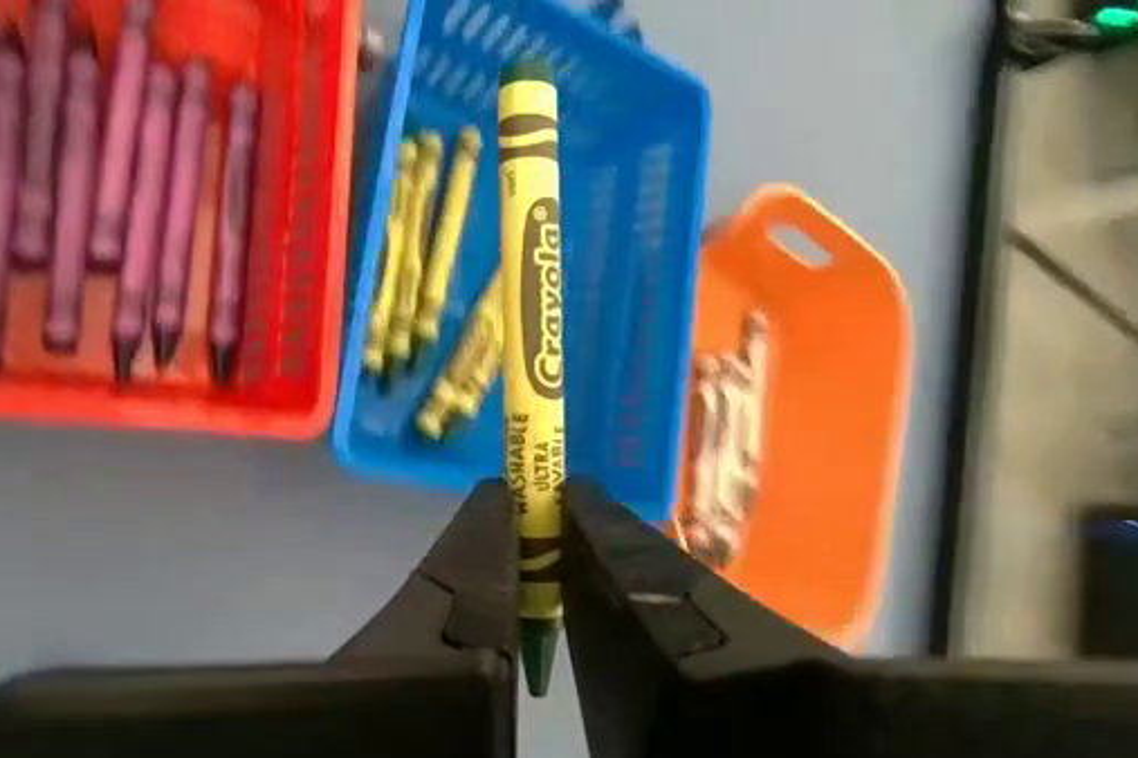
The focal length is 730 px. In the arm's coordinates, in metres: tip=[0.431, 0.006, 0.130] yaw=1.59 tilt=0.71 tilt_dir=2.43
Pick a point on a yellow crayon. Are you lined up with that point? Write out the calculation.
Yellow crayon: pixel (528, 337)
Going straight down, the gripper lands at: (283, 521)
Error right in the picture ≈ -0.010 m (measured in the arm's xy plane; from this camera angle, the point appears right of the landing spot)
Error up in the picture ≈ 0.025 m
Picture right, in the arm's axes = (cos(yaw), sin(yaw)) = (cos(1.59), sin(1.59)) = (-0.019, 1.000)
Picture up, in the arm's axes = (-sin(yaw), cos(yaw)) = (-1.000, -0.019)
Move = error right × picture right + error up × picture up = -0.010 × (-0.019, 1.000) + 0.025 × (-1.000, -0.019) = (-0.025, -0.010) m
Goal = tip + move = (0.431, 0.006) + (-0.025, -0.010) = (0.406, -0.004) m
Length of the move = √((-0.025)² + (-0.010)²) = 0.027 m
Lined up (within 0.02 m)? 0.027 ≥ 0.02, so no
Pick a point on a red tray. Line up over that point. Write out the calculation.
Red tray: pixel (81, 402)
Going straight down, the gripper lands at: (283, 521)
Error right in the picture ≈ -0.059 m
Error up in the picture ≈ 0.024 m
Picture right, in the arm's axes = (cos(yaw), sin(yaw)) = (cos(1.59), sin(1.59)) = (-0.019, 1.000)
Picture up, in the arm's axes = (-sin(yaw), cos(yaw)) = (-1.000, -0.019)
Move = error right × picture right + error up × picture up = -0.059 × (-0.019, 1.000) + 0.024 × (-1.000, -0.019) = (-0.023, -0.059) m
Goal = tip + move = (0.431, 0.006) + (-0.023, -0.059) = (0.408, -0.053) m
Length of the move = √((-0.023)² + (-0.059)²) = 0.063 m
Lined up before the move (within 0.02 m)? 0.063 ≥ 0.02, so no
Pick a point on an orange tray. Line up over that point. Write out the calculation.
Orange tray: pixel (822, 404)
Going straight down, the gripper lands at: (283, 521)
Error right in the picture ≈ 0.222 m
Error up in the picture ≈ 0.049 m
Picture right, in the arm's axes = (cos(yaw), sin(yaw)) = (cos(1.59), sin(1.59)) = (-0.019, 1.000)
Picture up, in the arm's axes = (-sin(yaw), cos(yaw)) = (-1.000, -0.019)
Move = error right × picture right + error up × picture up = 0.222 × (-0.019, 1.000) + 0.049 × (-1.000, -0.019) = (-0.053, 0.221) m
Goal = tip + move = (0.431, 0.006) + (-0.053, 0.221) = (0.378, 0.227) m
Length of the move = √((-0.053)² + 0.221²) = 0.227 m
Lined up before the move (within 0.02 m)? 0.227 ≥ 0.02, so no
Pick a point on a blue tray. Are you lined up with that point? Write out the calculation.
Blue tray: pixel (645, 247)
Going straight down, the gripper lands at: (283, 521)
Error right in the picture ≈ 0.113 m
Error up in the picture ≈ 0.095 m
Picture right, in the arm's axes = (cos(yaw), sin(yaw)) = (cos(1.59), sin(1.59)) = (-0.019, 1.000)
Picture up, in the arm's axes = (-sin(yaw), cos(yaw)) = (-1.000, -0.019)
Move = error right × picture right + error up × picture up = 0.113 × (-0.019, 1.000) + 0.095 × (-1.000, -0.019) = (-0.097, 0.111) m
Goal = tip + move = (0.431, 0.006) + (-0.097, 0.111) = (0.334, 0.117) m
Length of the move = √((-0.097)² + 0.111²) = 0.147 m
Lined up (within 0.02 m)? 0.147 ≥ 0.02, so no
